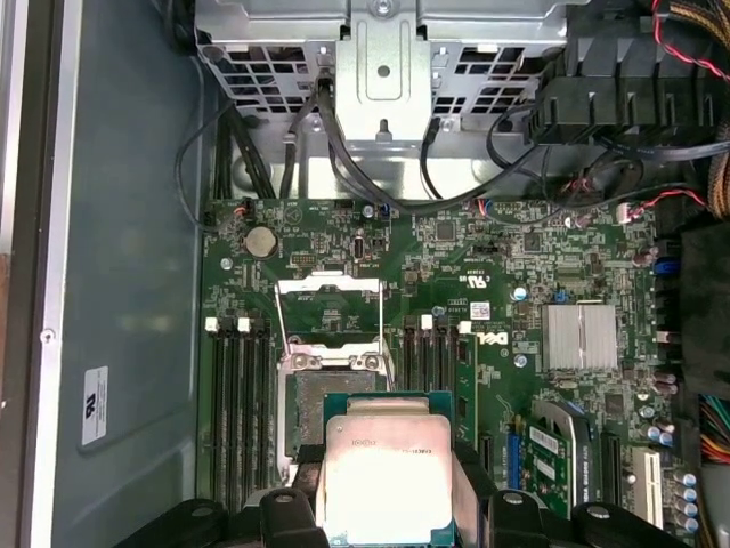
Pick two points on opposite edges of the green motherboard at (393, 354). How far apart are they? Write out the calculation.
Real size ≈ 29.9 cm
Edges: (201, 351), (656, 359)
Size in pixels = √((656 − 201)² + (359 − 351)²) = 455 px
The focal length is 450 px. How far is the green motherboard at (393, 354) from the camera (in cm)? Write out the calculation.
Distance from the camera = focal length × real size ÷ size in pixels = 450 × 29.9 ÷ 455 = 29.6 cm
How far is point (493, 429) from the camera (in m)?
0.29
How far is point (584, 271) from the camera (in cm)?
30.0
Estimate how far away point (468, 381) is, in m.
0.27
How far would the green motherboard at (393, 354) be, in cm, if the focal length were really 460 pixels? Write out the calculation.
Distance from the camera = focal length × real size ÷ size in pixels = 460 × 29.9 ÷ 455 = 30.2 cm
